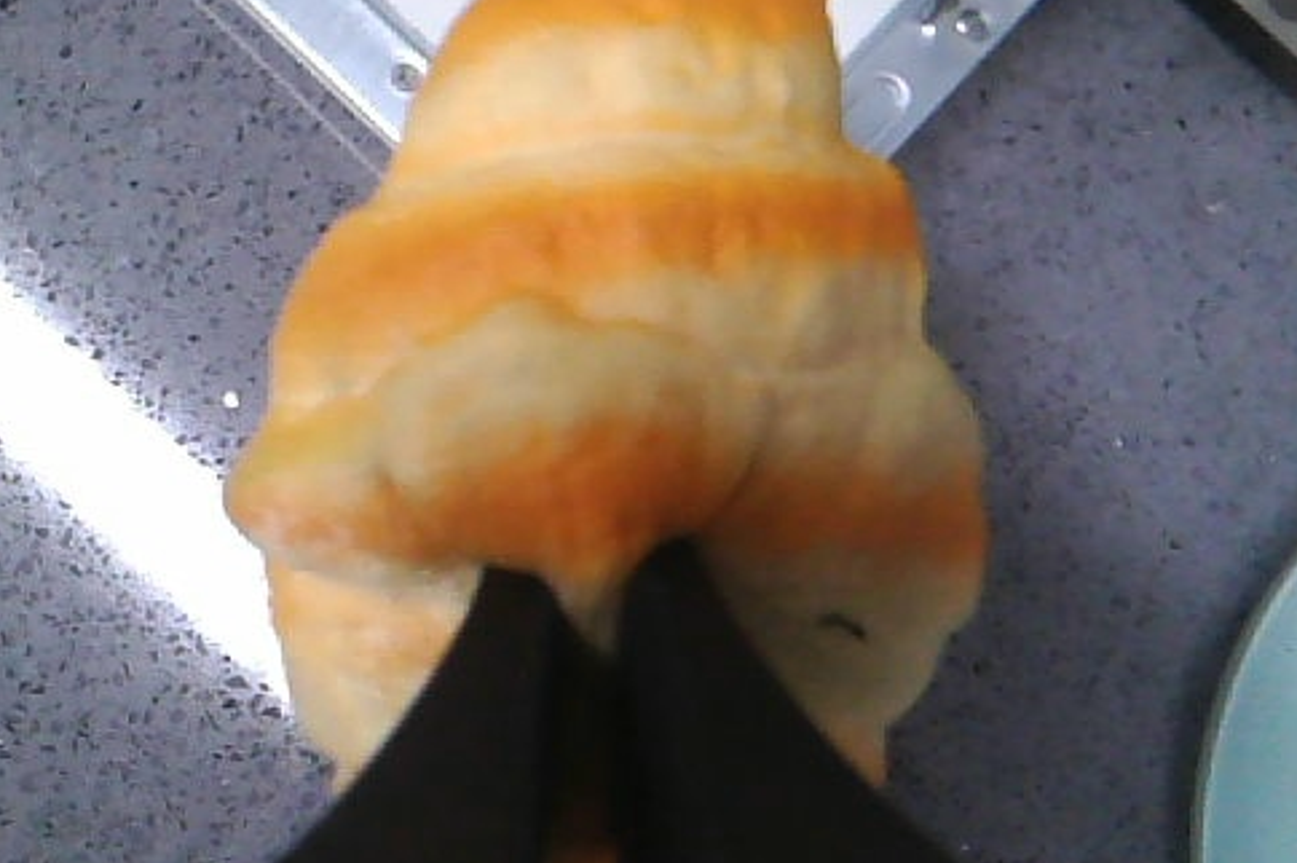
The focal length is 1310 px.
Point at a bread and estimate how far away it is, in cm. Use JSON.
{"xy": [609, 325], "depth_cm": 11.2}
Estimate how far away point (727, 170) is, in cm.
12.0
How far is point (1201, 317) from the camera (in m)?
0.320
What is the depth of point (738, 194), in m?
0.119
